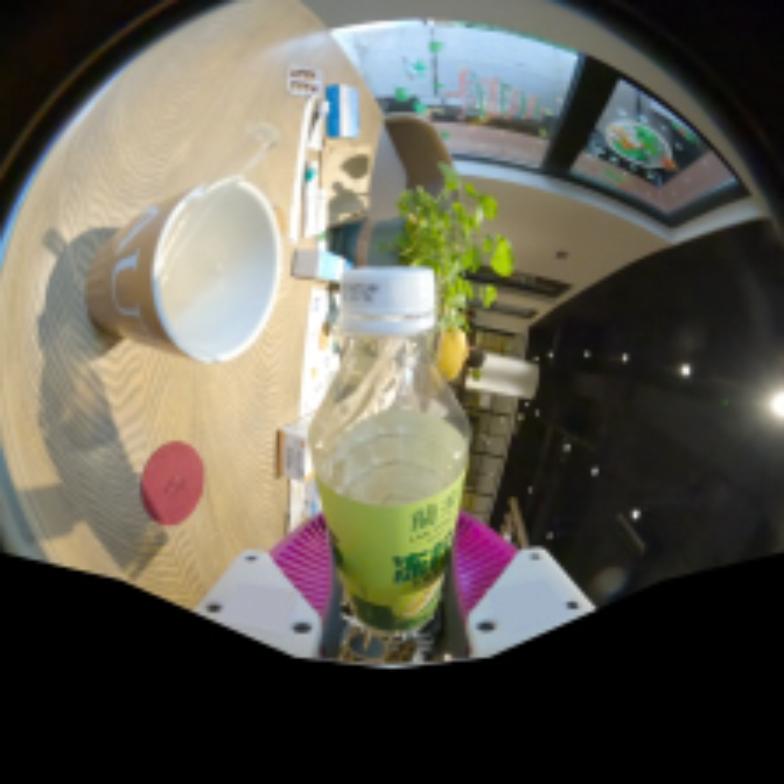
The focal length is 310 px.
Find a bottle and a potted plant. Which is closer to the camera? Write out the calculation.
Bottle: at (390, 439), depth ≈ 8.3 cm
Potted plant: at (446, 232), depth ≈ 43.6 cm
Comparison: 8.3 < 43.6
Answer: bottle
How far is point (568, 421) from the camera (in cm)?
424.5
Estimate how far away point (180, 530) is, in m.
0.239
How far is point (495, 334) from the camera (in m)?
6.389
